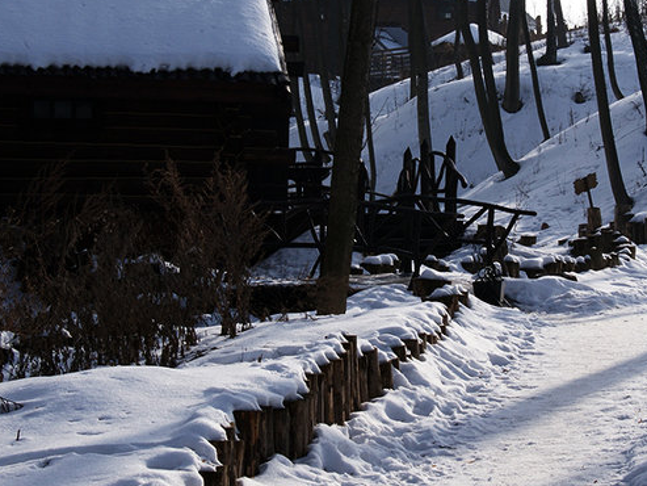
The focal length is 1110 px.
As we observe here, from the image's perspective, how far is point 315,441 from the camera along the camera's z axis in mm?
5657

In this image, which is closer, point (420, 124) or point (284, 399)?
point (284, 399)

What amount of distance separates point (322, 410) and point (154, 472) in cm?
172

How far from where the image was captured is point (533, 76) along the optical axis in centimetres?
3086

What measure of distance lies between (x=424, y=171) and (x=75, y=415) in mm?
12121

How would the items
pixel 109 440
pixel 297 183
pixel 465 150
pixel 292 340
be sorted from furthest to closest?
pixel 465 150, pixel 297 183, pixel 292 340, pixel 109 440

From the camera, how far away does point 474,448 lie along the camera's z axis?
6082 millimetres

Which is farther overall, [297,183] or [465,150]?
[465,150]

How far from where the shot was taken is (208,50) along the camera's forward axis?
15109 mm

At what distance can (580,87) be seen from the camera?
34.2 m

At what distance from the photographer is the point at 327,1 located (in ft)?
128

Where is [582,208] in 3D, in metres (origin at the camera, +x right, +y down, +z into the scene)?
(5.82, -0.78, 24.62)

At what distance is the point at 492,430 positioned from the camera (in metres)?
6.46

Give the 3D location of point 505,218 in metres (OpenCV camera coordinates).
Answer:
(4.11, -0.55, 24.70)

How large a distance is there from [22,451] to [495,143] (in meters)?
24.2

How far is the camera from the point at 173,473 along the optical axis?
4.22 m

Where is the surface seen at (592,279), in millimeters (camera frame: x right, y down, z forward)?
(3081, 414, 12538)

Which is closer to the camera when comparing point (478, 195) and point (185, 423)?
point (185, 423)

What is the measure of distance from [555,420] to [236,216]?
9.37ft

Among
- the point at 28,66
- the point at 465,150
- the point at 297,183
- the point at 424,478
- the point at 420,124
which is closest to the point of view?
the point at 424,478

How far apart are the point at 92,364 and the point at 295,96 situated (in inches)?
616

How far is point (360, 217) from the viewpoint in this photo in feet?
52.3

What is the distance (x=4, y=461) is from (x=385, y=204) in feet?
33.0
